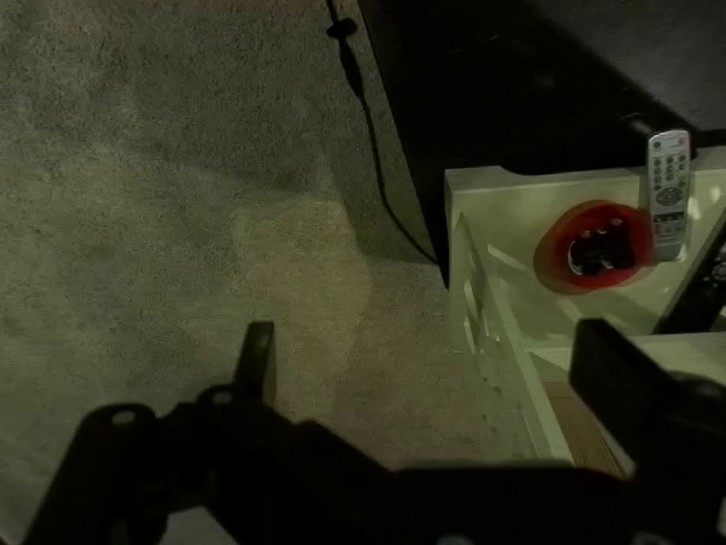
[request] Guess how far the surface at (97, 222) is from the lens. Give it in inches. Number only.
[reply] 52.0
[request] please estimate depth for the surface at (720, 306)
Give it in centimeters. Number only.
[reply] 78.5
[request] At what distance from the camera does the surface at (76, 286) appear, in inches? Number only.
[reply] 55.5
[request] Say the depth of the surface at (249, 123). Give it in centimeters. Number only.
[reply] 120.2
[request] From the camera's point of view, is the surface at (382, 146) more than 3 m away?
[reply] Nope.
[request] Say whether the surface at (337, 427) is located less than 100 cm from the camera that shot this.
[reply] Nope.
